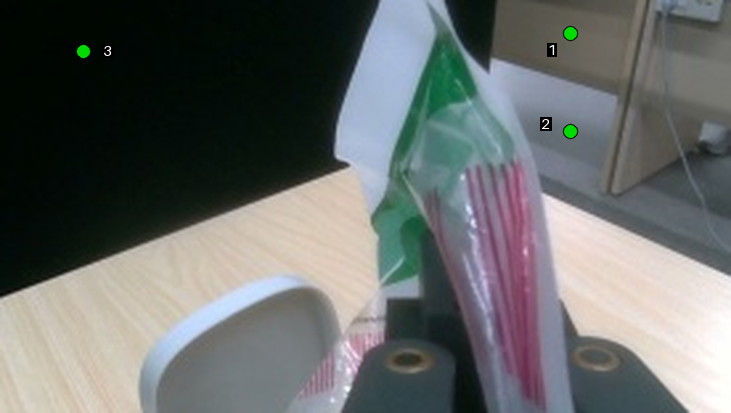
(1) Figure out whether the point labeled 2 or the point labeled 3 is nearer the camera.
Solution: It looks like the point labeled 3 is nearer.
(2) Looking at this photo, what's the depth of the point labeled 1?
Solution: It's about 170.6 cm away.
